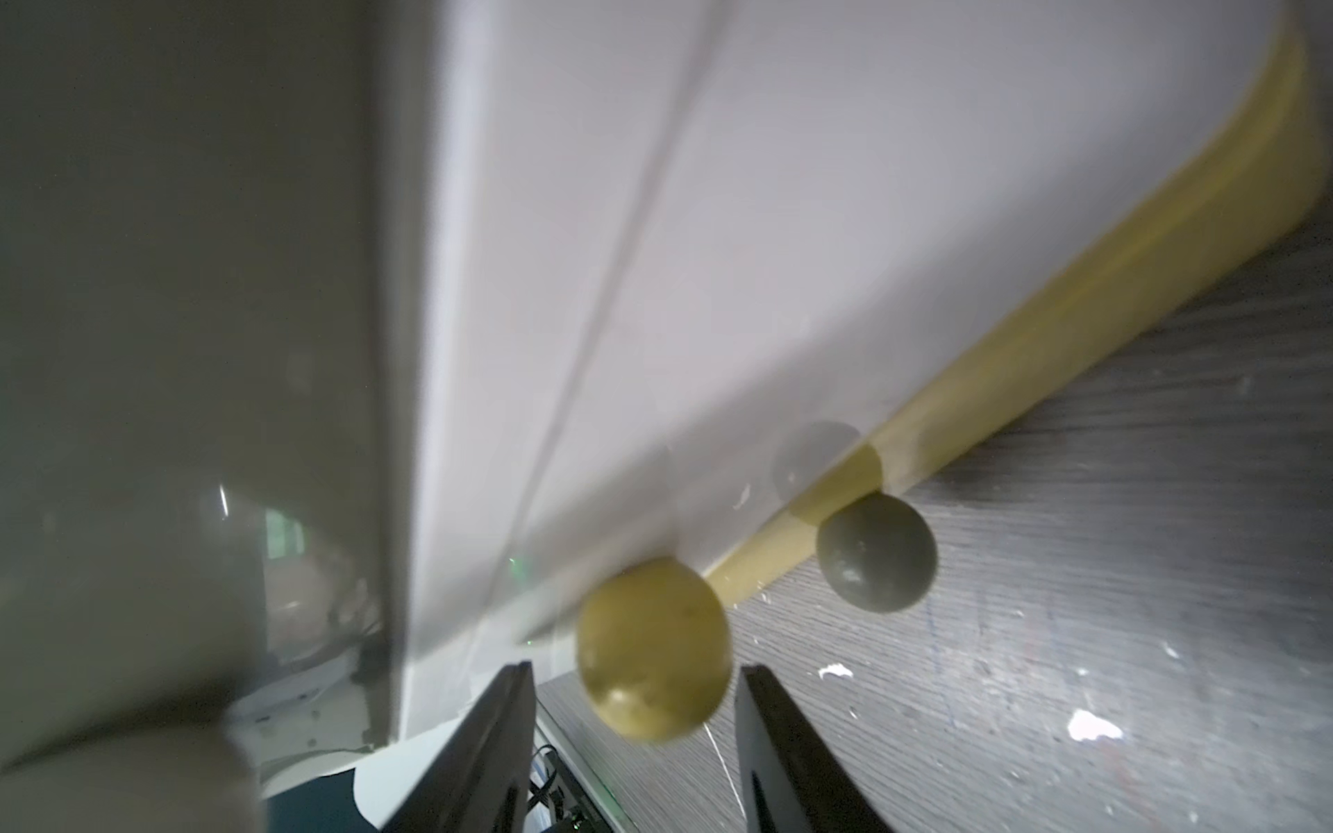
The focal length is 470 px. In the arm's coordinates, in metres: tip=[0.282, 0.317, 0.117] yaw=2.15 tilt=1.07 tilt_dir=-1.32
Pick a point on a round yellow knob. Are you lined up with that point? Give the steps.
Round yellow knob: pixel (655, 634)
Where the gripper would land if it went straight down: (648, 686)
Gap right in the picture ≈ 0.004 m
Gap up in the picture ≈ 0.013 m
Picture right, in the arm's axes = (cos(yaw), sin(yaw)) = (cos(2.15), sin(2.15)) = (-0.547, 0.837)
Picture up, in the arm's axes = (-sin(yaw), cos(yaw)) = (-0.837, -0.547)
Move = gap right · picture right + gap up · picture up = 0.004 · (-0.547, 0.837) + 0.013 · (-0.837, -0.547) = (-0.013, -0.004) m
Goal = tip + move = (0.282, 0.317) + (-0.013, -0.004) = (0.269, 0.313) m
Distance to move = √((-0.013)² + (-0.004)²) = 0.014 m
Lined up (within 0.02 m)? 0.014 < 0.02, so yes
